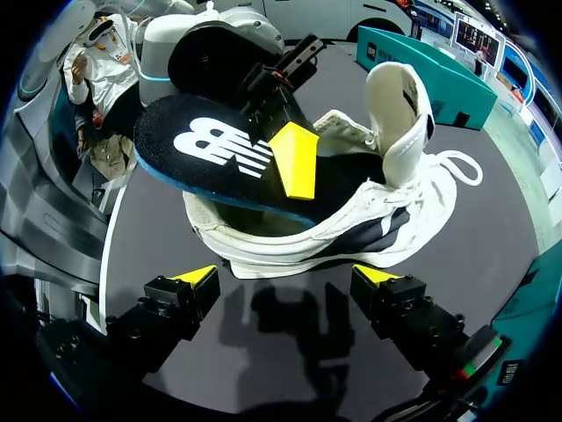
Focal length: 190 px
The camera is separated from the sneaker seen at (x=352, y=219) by 10 cm.
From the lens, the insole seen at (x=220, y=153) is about 8 cm away.
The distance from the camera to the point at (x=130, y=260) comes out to 20 cm.
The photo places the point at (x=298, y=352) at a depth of 14 cm.
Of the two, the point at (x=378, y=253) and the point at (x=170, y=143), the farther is the point at (x=378, y=253).
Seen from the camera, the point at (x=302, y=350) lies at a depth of 14 cm.
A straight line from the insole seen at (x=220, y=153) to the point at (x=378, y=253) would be 15 cm long.
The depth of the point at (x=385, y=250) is 15 cm.
